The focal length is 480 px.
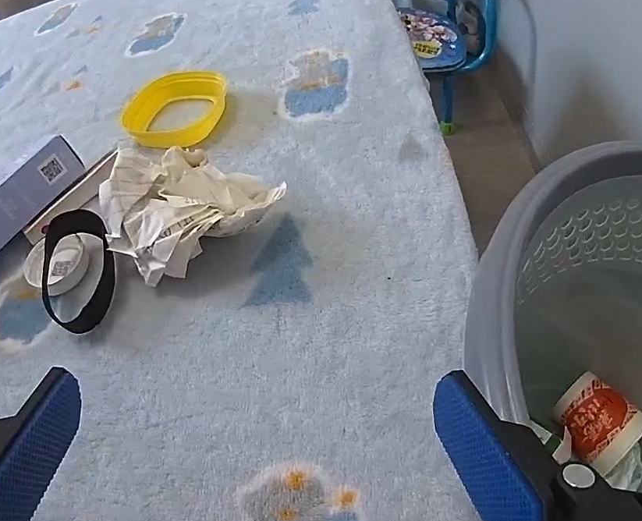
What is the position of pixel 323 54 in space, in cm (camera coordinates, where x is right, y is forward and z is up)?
(0.5, 34.8, 15.9)

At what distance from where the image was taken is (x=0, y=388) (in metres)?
0.20

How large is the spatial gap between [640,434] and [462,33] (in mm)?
891

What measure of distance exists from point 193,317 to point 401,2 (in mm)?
1008

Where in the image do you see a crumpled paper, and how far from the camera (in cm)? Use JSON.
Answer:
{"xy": [184, 210], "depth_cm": 21.9}

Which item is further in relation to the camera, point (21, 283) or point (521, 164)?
point (521, 164)

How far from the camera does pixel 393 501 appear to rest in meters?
0.17

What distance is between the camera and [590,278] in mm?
296

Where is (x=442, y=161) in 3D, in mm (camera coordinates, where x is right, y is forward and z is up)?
(71, 267, 56)

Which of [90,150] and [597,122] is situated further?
[597,122]

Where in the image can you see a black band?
(79, 276)

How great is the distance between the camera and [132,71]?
14.75 inches

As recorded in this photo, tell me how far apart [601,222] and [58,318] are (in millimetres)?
320

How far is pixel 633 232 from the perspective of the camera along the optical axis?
0.27 meters

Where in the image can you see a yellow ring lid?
(176,108)

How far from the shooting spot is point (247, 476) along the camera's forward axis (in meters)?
0.18

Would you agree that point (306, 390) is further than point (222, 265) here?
No

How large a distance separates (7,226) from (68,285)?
0.06m

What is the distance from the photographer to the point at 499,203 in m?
0.83

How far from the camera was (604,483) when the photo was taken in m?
0.07
